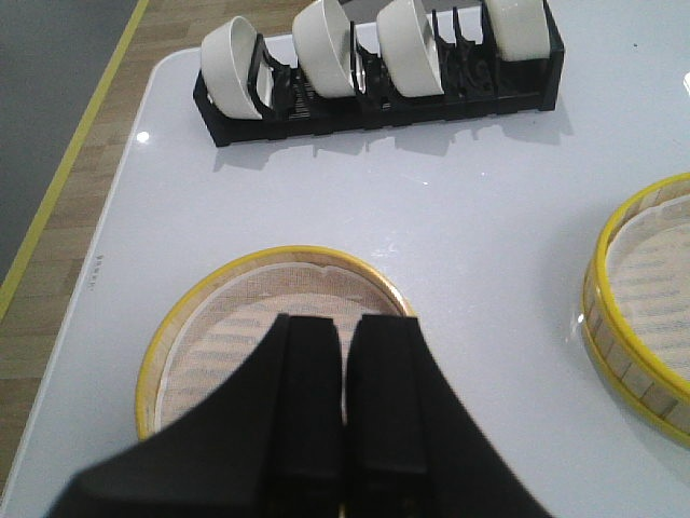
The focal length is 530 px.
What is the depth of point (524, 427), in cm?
40.0
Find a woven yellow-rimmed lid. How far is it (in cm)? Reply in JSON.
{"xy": [217, 324], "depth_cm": 46.5}
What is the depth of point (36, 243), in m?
1.879
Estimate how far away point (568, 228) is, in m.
0.500
